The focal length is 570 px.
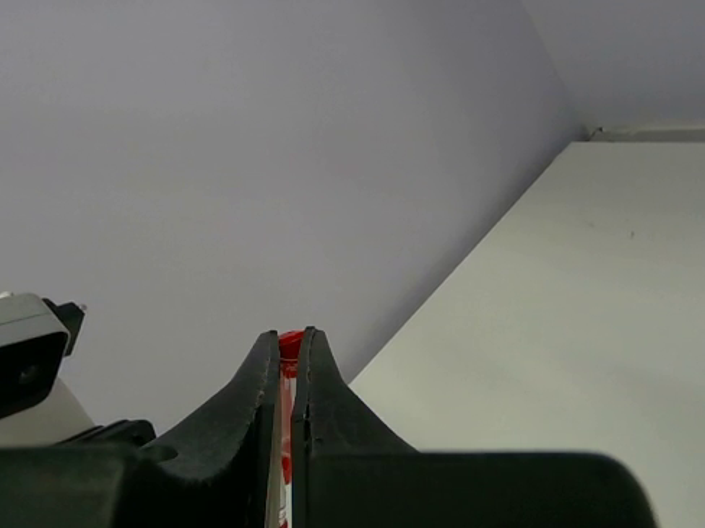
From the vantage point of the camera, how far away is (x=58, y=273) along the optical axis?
527 mm

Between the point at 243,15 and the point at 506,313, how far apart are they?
1.318 feet

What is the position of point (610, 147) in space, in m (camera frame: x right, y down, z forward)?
(0.308, -0.139, 0.704)

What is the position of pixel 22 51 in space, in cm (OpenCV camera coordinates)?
(-28.8, -18.6, 47.8)

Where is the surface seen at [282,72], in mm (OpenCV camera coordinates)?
(-73, -197, 588)

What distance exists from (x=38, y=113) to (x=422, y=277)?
1.490ft

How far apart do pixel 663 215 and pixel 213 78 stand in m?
0.46

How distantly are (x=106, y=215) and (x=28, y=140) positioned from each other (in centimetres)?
9.4

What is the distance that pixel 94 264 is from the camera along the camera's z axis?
541 mm

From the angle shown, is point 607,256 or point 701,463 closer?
point 701,463

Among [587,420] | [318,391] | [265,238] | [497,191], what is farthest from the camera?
[497,191]

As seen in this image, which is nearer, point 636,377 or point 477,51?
point 636,377

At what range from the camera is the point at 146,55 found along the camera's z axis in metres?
0.53

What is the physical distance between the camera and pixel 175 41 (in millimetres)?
536

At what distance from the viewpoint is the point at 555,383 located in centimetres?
50.2

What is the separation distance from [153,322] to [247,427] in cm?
53.1

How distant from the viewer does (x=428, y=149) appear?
0.68 meters

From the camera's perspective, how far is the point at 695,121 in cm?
65.5

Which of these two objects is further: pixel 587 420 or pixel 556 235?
pixel 556 235

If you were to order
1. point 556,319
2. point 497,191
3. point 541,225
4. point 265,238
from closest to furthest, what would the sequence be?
point 556,319
point 265,238
point 541,225
point 497,191

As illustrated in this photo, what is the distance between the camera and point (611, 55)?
0.67m

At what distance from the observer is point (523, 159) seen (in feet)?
2.45

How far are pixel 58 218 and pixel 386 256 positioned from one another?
358 mm
